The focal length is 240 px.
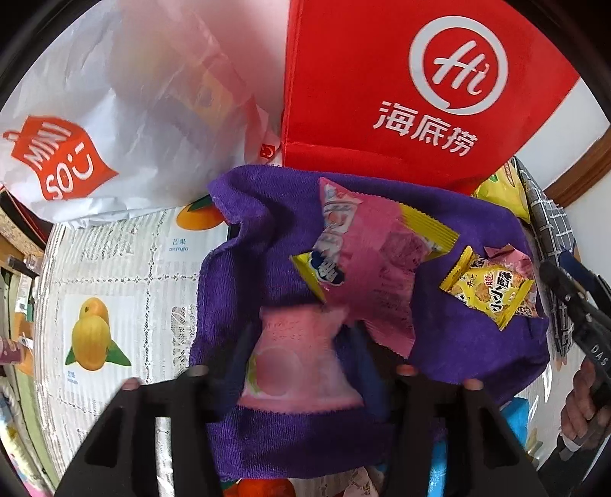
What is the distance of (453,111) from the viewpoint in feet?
0.393

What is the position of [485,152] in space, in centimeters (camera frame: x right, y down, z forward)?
(17.0, -10.5, 14.8)

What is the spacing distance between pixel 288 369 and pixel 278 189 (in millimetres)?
127

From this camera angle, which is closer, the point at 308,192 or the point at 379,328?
the point at 379,328

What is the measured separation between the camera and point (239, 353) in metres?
0.080

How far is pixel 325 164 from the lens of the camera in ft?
0.609

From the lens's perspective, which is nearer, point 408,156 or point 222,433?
point 222,433

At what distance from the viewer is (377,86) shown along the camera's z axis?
11.5 cm

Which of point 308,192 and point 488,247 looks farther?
point 488,247

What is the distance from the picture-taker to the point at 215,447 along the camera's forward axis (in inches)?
3.74

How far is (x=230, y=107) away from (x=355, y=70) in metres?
0.092

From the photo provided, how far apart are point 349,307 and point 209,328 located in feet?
0.264

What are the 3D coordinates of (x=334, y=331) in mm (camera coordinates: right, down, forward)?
(21, 40, 141)

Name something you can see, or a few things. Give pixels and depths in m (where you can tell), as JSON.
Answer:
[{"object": "white plastic bag", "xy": [114, 114]}, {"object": "small yellow packet", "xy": [493, 290], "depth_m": 0.153}, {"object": "red paper bag", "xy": [420, 95], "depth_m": 0.115}, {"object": "purple towel", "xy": [267, 214], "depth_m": 0.150}, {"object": "larger pink-and-yellow packet", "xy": [374, 259], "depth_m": 0.123}, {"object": "fruit-print tablecloth", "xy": [114, 287], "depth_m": 0.153}]

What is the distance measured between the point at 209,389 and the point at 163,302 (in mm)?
119

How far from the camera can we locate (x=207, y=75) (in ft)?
0.349

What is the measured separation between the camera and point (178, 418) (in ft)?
0.157

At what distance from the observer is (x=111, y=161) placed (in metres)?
0.098
